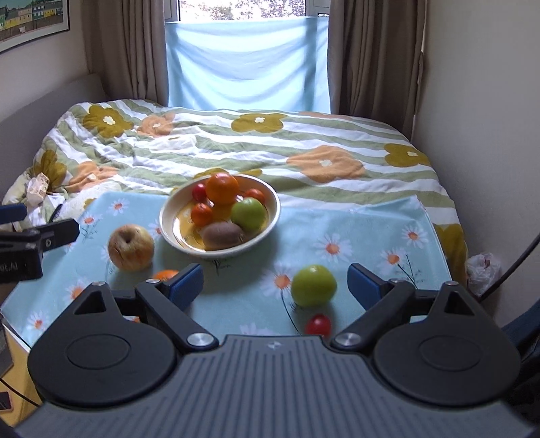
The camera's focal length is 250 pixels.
Q: From the camera's point of view, is the white plastic bag or the cream bowl farther away?
A: the white plastic bag
Q: From the camera's point of view, is the daisy cloth or the green apple at [314, 285] farther away?
A: the daisy cloth
Q: From the camera's point of view, is the wrinkled yellow apple at [131, 248] or the small red tomato farther away?
A: the wrinkled yellow apple
Q: Would a 2 centimetres slot accommodate the green apple at [314, 285] widthwise? Reply YES or NO.
A: NO
Q: Tell me the distance between the wrinkled yellow apple at [131, 248] and the white plastic bag at [483, 270].
A: 94.9 centimetres
Q: What distance separates the green apple at [314, 285] from the small red tomato at [318, 323]?
A: 4.5 centimetres
Q: What is the direct line distance between the daisy cloth at [371, 243] and the cream bowl at [270, 216]?
A: 16.9 centimetres
